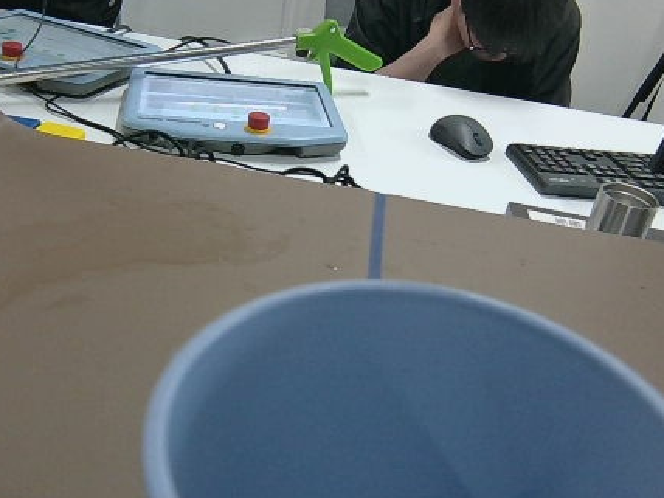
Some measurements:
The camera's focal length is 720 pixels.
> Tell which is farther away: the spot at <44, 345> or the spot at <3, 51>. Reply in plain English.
Of the spot at <44, 345> and the spot at <3, 51>, the more remote from the camera is the spot at <3, 51>.
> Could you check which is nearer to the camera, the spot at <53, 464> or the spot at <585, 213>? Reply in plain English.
Measured from the camera, the closer of the spot at <53, 464> and the spot at <585, 213> is the spot at <53, 464>.
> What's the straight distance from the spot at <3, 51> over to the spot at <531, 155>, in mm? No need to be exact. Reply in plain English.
The direct distance between the spot at <3, 51> and the spot at <531, 155> works out to 776 millimeters.
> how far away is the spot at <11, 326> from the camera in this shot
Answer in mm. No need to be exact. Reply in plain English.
From the viewpoint of this photo, the spot at <11, 326> is 436 millimeters away.
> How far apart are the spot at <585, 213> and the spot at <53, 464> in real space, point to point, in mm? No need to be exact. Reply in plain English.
The real-world distance between the spot at <585, 213> and the spot at <53, 464> is approximately 774 millimeters.
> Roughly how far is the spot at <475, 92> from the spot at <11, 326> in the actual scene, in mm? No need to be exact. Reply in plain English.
A string stretched from the spot at <475, 92> to the spot at <11, 326> would measure 1042 millimeters.
